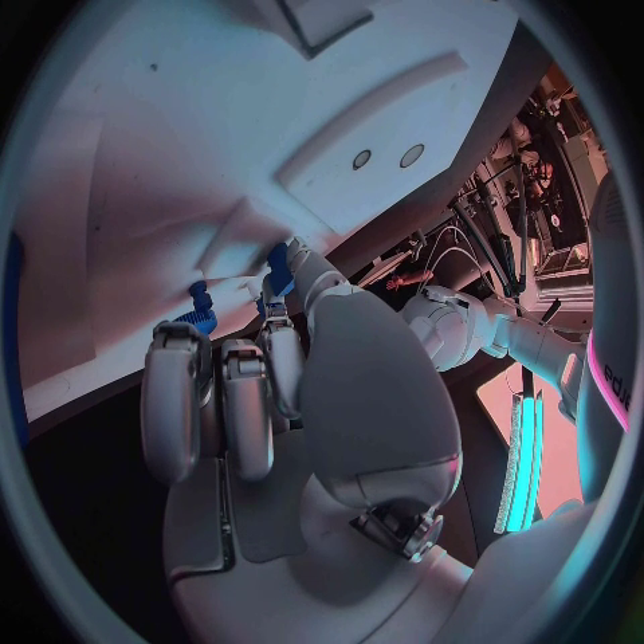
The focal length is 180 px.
distance from point (332, 173) to point (298, 171)? [centimetres]
2.1 centimetres.

Give me the range from the camera to point (314, 184). [centimetres]
8.7 centimetres.

Depth of point (204, 213) from the viewer? [centimetres]
7.0 centimetres.

Give the 3D distance separating point (204, 213) and point (208, 271). [centimetres]
3.5 centimetres.

Distance between point (274, 273) and point (176, 306) please
[centimetres]
8.1 centimetres.

At what distance from the camera does point (274, 273) appear? [centimetres]
12.4 centimetres.

